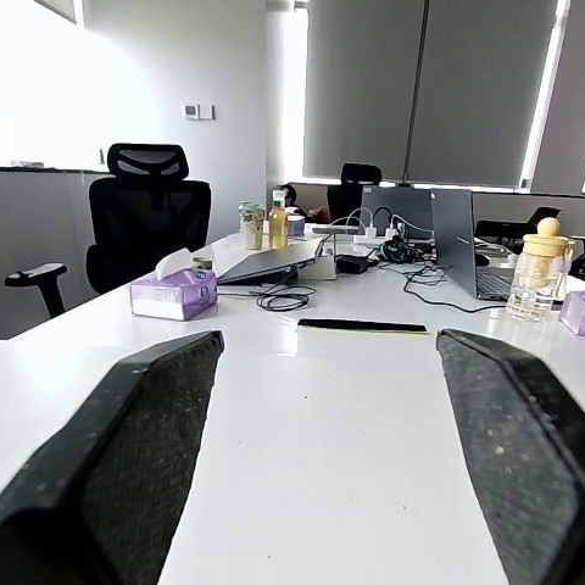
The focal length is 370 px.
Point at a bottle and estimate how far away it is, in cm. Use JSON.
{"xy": [541, 261], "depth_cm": 65.4}
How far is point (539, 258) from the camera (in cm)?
65.6
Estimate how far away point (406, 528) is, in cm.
26.4
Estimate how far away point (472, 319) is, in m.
0.682
